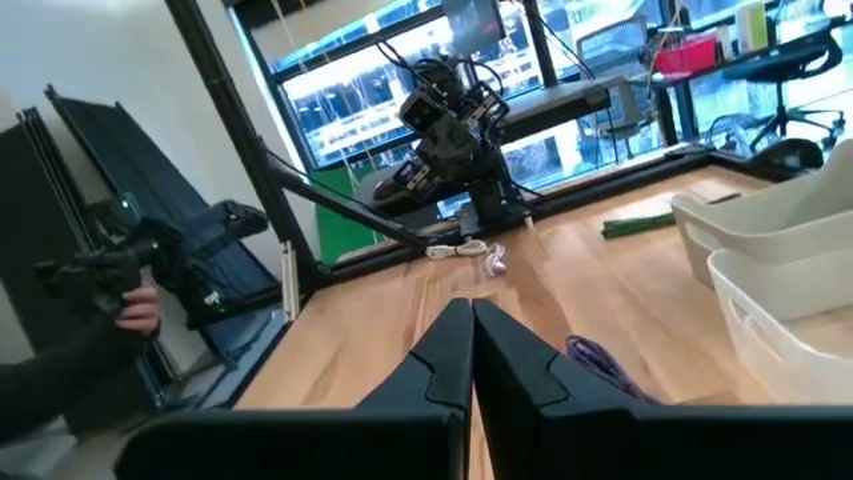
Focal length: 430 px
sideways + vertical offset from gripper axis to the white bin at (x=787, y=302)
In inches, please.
right 10.2 / down 4.1
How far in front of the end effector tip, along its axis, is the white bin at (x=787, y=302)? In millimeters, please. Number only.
193
